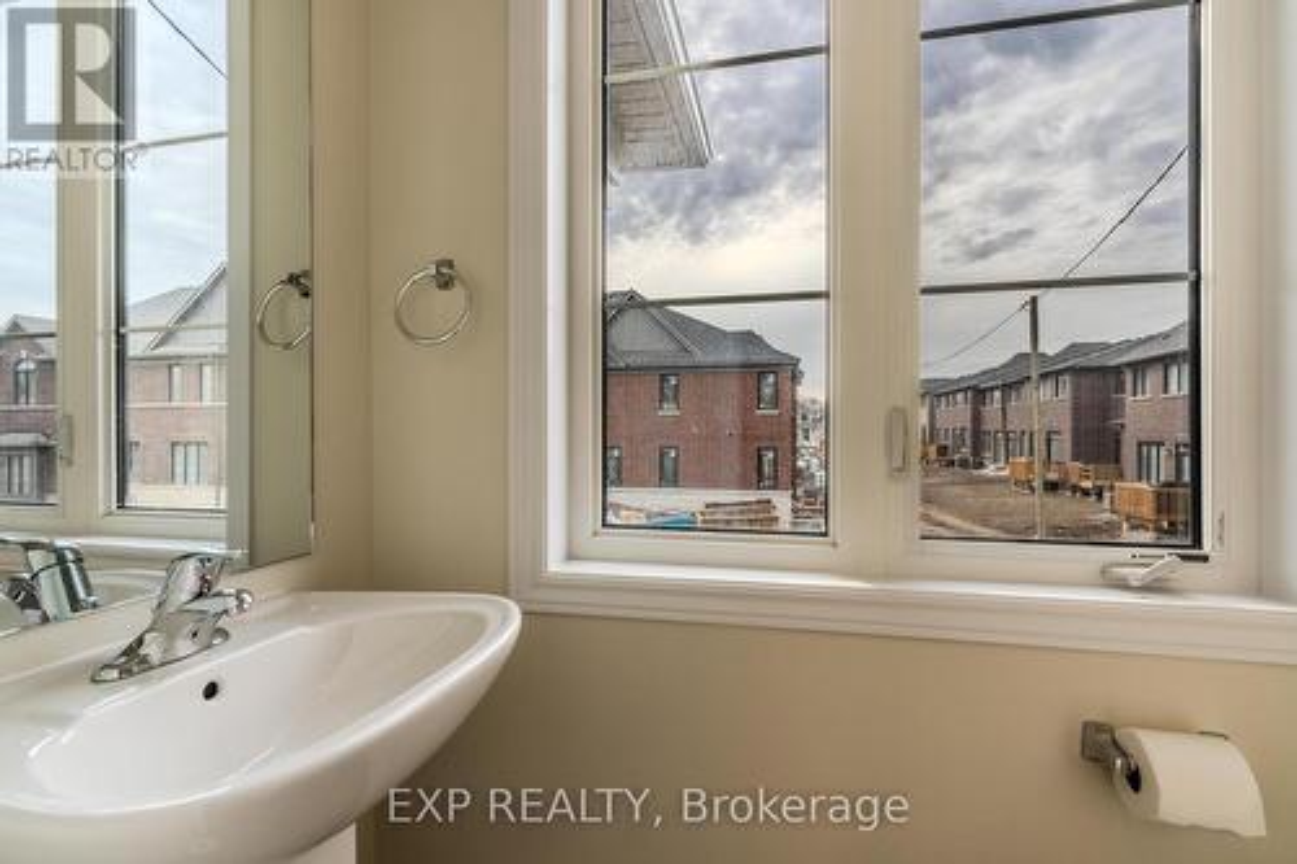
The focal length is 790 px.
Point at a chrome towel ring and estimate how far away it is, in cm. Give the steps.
Position in the image: (439, 284)
Endpoints: (421, 346), (447, 258)
Span in the image = sqrt((447 - 421)**2 + (346 - 258)**2) = 92 px
Actual span ~ 16.0 cm
Depth = focal length * actual span / span in the image = 790 * 16.0 / 92 = 137.4 cm
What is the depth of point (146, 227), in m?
1.093
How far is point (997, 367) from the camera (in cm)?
129.7
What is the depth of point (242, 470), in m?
1.223
